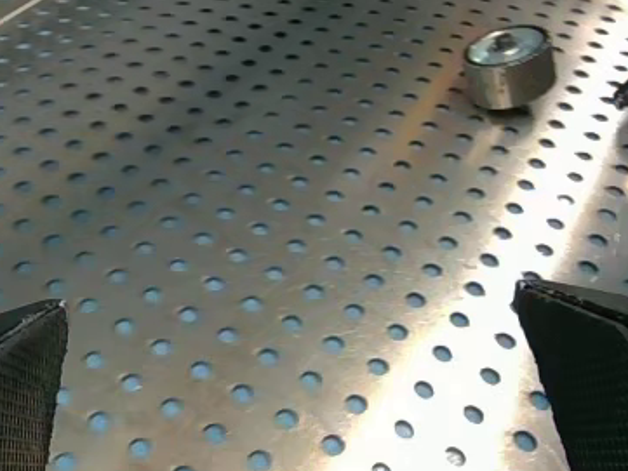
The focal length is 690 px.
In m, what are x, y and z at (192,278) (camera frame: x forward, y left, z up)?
(0.242, 0.043, -0.016)

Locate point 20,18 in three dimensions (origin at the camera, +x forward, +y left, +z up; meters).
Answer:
(0.349, 0.158, 0.118)

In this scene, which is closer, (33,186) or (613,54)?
(33,186)

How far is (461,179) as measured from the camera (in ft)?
0.94

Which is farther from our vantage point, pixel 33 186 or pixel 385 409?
pixel 33 186

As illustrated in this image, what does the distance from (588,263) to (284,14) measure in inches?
7.96

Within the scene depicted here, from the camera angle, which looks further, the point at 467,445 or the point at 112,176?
the point at 112,176

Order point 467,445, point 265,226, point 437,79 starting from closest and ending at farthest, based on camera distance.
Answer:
point 467,445 → point 265,226 → point 437,79

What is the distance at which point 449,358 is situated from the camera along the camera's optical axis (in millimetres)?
231

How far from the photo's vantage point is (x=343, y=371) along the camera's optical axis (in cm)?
22.1

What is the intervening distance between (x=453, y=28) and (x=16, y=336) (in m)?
0.33

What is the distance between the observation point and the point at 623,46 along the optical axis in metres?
0.36

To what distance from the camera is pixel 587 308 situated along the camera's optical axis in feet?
0.30

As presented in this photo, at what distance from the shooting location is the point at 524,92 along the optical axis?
12.40 inches

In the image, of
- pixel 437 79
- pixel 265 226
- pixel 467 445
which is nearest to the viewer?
pixel 467 445

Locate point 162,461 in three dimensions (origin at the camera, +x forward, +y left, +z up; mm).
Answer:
(197, 44, -66)

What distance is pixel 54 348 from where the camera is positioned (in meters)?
0.10

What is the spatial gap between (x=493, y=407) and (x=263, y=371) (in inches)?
2.79

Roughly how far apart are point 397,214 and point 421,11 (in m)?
0.16

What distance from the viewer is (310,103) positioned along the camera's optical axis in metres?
0.32

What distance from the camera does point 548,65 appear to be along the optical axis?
1.030ft

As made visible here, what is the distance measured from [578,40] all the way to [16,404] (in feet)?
1.17

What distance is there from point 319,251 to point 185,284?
0.167 ft
